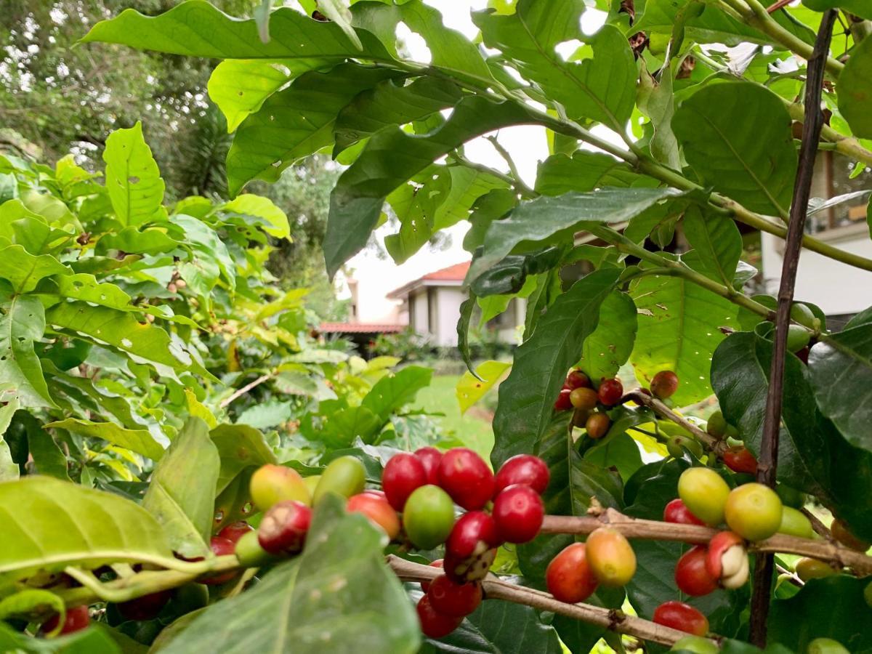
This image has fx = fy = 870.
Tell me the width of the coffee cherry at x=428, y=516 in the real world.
0.6 inches
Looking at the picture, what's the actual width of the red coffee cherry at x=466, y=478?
0.6 inches
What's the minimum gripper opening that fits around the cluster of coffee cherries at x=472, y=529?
1.4 inches
